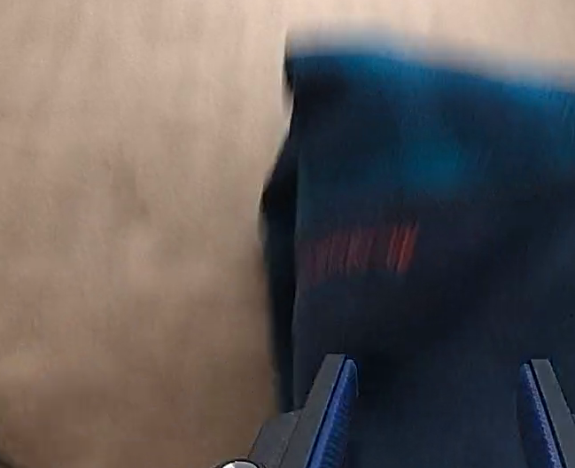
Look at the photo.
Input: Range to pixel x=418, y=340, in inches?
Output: 6.3 in.
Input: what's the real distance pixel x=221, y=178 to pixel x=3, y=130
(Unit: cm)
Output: 9.5 cm.
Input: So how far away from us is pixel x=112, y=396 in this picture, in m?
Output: 0.165 m.
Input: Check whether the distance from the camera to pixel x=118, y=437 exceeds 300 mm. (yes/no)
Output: No.
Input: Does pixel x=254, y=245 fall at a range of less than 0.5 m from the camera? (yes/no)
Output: Yes.
